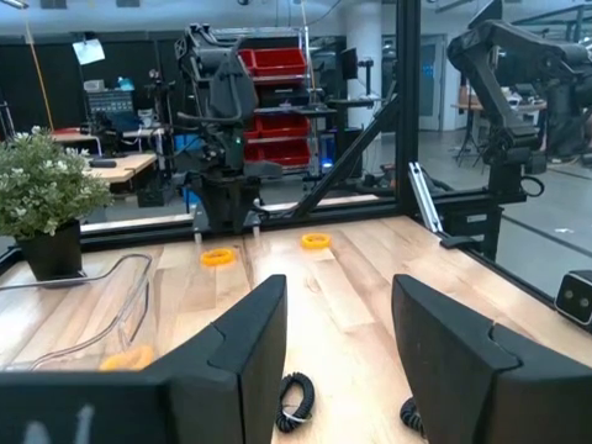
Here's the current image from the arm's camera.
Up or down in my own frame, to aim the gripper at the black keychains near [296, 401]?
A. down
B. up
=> A.
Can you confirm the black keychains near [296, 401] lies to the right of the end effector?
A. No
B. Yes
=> A.
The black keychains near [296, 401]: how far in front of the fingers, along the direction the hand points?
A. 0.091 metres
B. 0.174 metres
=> B.
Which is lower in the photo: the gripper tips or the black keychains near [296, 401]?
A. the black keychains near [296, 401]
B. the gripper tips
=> A.
